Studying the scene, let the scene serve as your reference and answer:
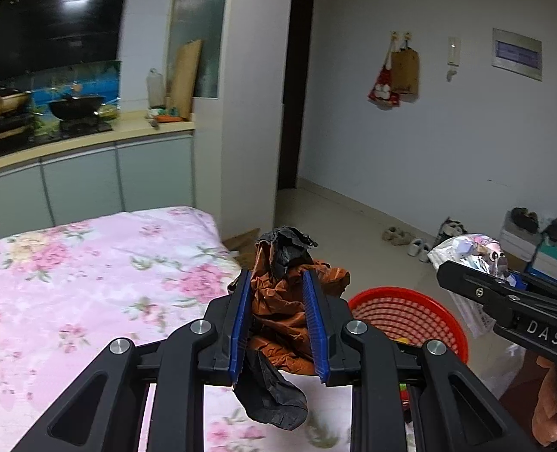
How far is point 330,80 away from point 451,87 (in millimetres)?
1070

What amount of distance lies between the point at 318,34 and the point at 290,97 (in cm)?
69.5

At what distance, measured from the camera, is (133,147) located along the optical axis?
1.004 metres

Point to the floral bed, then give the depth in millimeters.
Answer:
[60, 272], 311 millimeters

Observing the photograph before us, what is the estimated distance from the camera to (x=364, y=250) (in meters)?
1.725

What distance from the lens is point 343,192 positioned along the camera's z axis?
7.683ft

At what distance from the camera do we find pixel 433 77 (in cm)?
140.8

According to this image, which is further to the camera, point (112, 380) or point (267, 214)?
point (267, 214)

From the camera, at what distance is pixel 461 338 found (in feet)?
0.984

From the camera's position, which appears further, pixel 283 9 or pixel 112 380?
pixel 283 9

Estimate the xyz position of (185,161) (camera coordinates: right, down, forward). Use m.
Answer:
(-0.451, -0.309, 1.210)

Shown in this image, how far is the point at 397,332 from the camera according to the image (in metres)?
0.414

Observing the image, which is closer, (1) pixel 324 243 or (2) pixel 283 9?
(2) pixel 283 9

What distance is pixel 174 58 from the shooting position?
122.8cm

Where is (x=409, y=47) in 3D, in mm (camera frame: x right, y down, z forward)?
(965, -1291, 1438)

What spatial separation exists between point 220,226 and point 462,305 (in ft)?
3.716

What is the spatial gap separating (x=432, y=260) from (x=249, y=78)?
103.0cm

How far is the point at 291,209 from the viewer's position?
86.55 inches
